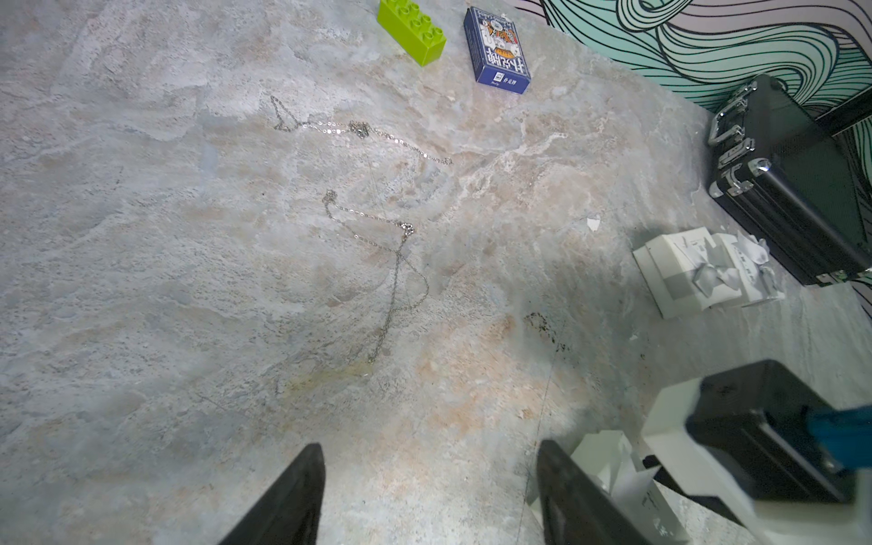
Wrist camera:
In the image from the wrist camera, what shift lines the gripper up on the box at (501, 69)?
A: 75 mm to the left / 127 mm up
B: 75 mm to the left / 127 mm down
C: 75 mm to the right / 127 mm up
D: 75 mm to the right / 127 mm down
C
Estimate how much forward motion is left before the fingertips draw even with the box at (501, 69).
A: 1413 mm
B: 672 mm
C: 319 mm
C
